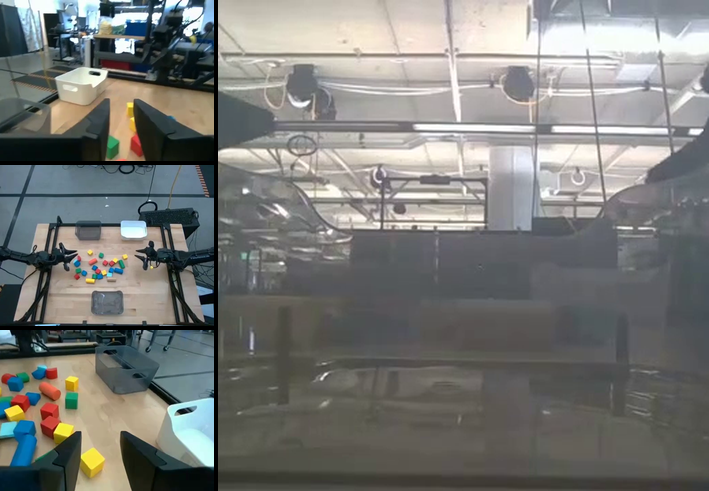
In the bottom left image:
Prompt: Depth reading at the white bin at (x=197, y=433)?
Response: 12.6 in.

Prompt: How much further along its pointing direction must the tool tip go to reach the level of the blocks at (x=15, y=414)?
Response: 7.1 in.

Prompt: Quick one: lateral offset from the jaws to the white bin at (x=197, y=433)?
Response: Right by 9.3 in.

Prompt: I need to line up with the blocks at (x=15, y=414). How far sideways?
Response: Left by 6.3 in.

